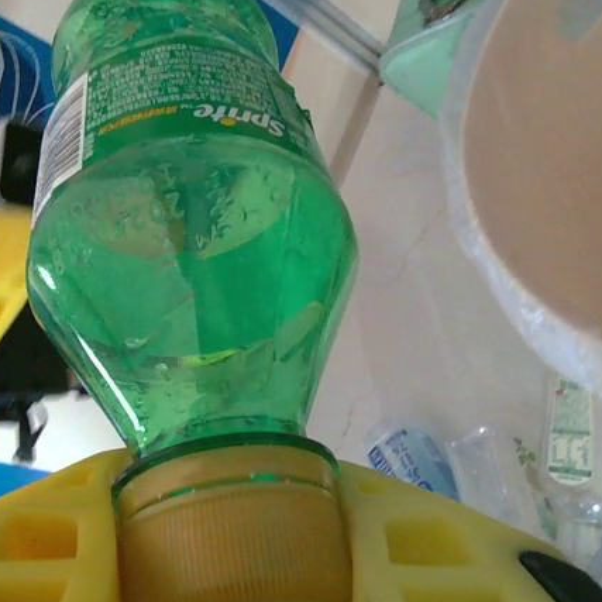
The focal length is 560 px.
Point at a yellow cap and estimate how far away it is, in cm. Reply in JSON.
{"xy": [233, 536], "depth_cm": 6.1}
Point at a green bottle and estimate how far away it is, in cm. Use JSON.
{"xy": [192, 254], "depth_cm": 7.7}
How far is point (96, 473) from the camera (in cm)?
8.2
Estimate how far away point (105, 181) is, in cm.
8.1
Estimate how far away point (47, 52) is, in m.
0.69
